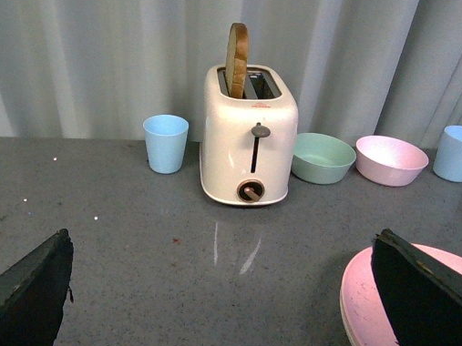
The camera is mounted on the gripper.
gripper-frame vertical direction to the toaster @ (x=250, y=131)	down
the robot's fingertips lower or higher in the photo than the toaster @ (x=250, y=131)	lower
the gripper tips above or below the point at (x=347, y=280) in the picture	above
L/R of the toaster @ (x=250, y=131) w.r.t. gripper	right
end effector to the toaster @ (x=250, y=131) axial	36cm
